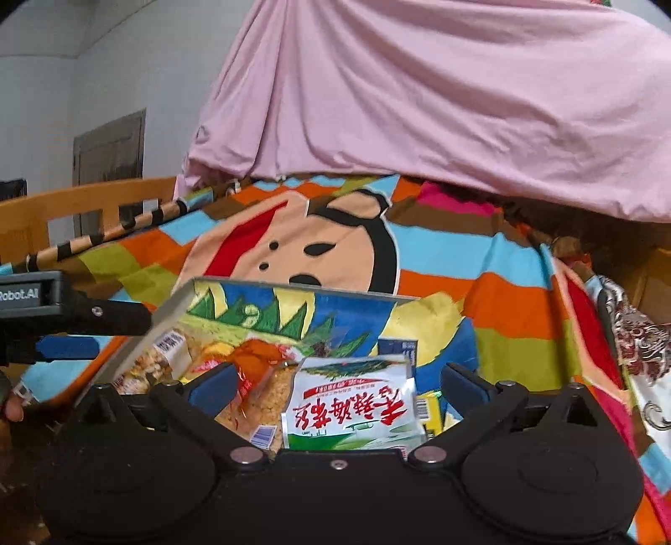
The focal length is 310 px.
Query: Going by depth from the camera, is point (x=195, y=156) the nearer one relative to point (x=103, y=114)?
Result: Yes
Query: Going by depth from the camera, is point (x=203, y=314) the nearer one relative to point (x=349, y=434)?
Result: No
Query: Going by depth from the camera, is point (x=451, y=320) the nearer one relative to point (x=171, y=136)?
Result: Yes
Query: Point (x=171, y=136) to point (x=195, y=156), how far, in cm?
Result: ~63.8 cm
